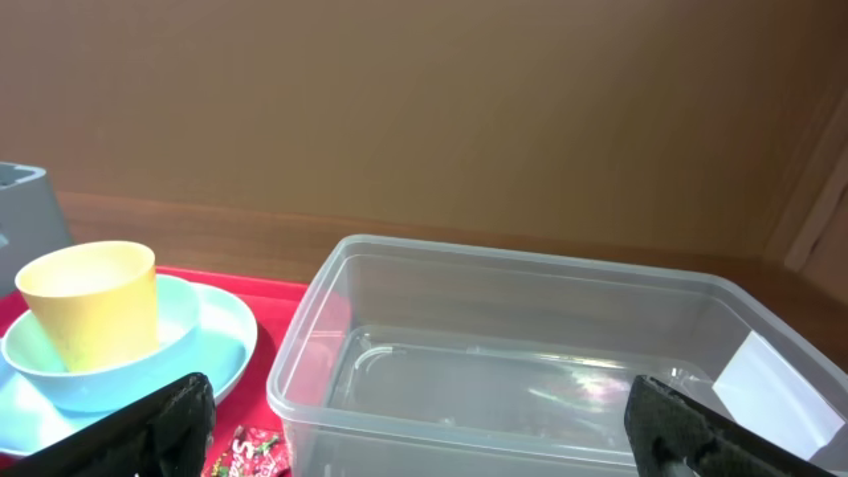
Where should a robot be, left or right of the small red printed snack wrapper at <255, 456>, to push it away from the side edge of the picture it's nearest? Left.
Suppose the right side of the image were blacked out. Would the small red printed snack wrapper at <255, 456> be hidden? No.
